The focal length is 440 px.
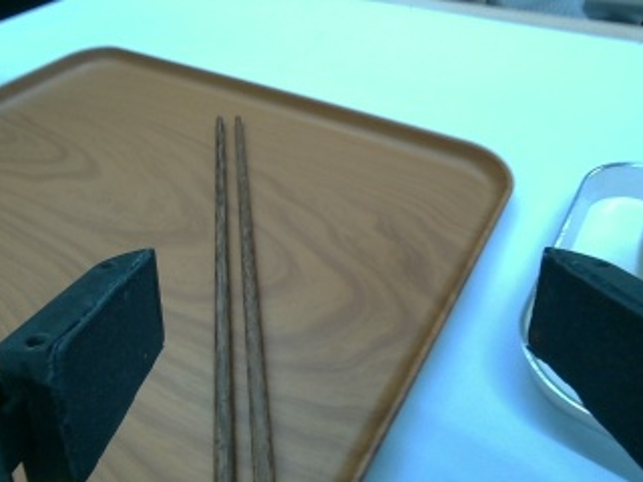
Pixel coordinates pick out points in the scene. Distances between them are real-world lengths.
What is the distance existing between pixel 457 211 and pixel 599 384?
0.505 ft

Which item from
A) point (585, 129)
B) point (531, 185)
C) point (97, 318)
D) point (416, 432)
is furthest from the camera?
point (585, 129)

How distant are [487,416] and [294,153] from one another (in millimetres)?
179

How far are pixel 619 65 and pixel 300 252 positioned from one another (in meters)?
0.299

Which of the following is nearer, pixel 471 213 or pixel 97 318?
pixel 97 318

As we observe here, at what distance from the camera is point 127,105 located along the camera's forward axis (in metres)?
0.325

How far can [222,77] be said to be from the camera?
0.328 metres

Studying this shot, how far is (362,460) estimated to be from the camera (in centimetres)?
13.8

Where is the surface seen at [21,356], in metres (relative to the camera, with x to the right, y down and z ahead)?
(-0.041, 0.016, 0.058)

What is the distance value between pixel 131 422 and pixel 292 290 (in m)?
0.083

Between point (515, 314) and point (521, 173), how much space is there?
0.326 ft

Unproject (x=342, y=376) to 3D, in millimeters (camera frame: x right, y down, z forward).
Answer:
(8, 53, 169)

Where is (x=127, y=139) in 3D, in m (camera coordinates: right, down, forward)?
(-0.132, -0.069, 0.292)

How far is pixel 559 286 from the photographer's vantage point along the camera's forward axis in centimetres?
9.0

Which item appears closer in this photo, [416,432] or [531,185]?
[416,432]

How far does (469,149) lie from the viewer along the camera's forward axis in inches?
9.89

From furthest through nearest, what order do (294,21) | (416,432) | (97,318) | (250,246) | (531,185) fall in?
(294,21)
(531,185)
(250,246)
(416,432)
(97,318)

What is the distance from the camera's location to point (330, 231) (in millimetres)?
222

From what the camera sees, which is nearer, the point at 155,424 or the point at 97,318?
the point at 97,318

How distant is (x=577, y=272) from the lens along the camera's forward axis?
8.7 cm

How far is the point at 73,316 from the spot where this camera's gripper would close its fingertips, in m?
0.064

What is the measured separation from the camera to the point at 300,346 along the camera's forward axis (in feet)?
0.584

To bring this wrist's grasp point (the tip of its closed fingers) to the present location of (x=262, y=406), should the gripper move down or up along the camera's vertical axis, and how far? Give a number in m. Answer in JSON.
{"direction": "down", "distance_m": 0.053}

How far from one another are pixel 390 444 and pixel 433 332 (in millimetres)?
44

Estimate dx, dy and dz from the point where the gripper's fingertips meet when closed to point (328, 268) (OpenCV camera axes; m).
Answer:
(-0.002, 0.004, 0.094)

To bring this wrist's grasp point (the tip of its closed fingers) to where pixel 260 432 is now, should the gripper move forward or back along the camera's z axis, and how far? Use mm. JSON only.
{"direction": "forward", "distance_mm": 42}

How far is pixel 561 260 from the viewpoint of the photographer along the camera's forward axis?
0.091 metres
